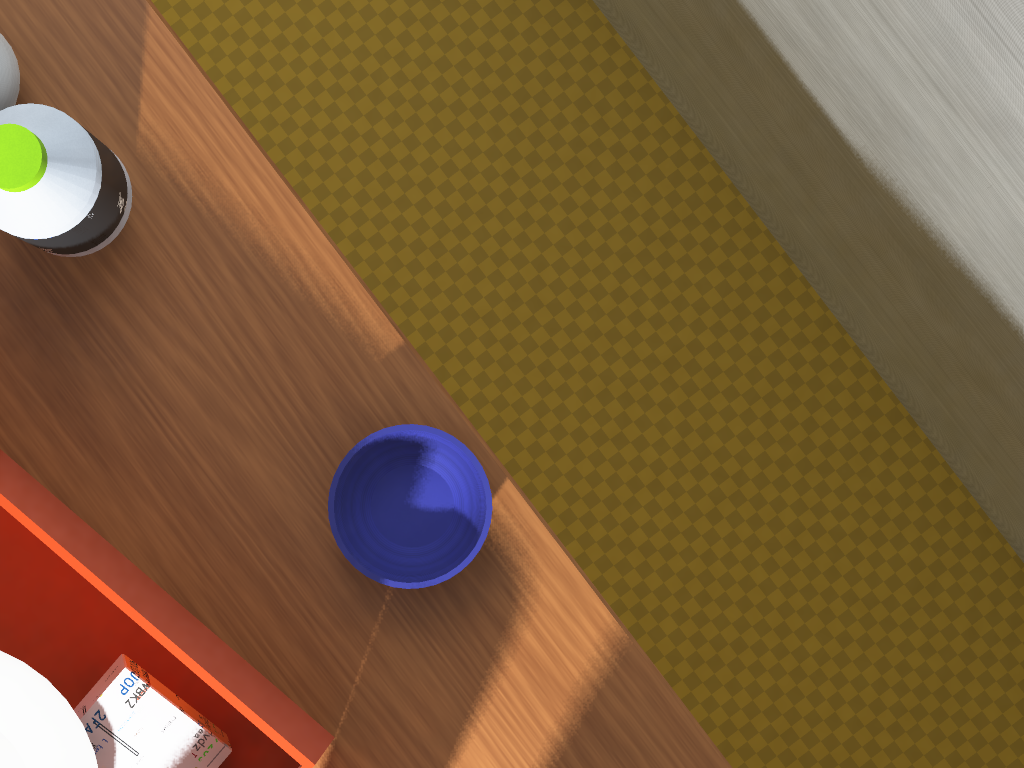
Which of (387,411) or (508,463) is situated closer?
(387,411)

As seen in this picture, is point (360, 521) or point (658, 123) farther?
point (658, 123)

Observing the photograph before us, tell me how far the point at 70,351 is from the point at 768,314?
84.0 centimetres

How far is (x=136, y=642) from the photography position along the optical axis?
121.9 cm

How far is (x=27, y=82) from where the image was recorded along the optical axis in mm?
1235

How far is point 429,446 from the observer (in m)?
1.213

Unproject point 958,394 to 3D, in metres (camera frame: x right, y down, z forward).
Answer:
(0.321, 0.008, 1.698)

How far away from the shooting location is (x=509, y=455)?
6.360 ft

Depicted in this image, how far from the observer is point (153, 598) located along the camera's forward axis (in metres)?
1.174

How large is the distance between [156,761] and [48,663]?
8.3cm

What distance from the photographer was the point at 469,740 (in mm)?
1220

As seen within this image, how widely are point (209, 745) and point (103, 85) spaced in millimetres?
347

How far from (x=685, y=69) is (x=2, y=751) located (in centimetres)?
84.4

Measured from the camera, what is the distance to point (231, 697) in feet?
3.614

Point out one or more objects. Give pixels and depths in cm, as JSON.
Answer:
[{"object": "bowl", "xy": [410, 506], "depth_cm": 122.1}]

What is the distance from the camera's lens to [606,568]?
193.4cm

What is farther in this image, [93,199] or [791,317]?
[791,317]

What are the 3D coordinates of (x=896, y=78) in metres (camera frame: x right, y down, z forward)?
(0.205, -0.163, 1.260)
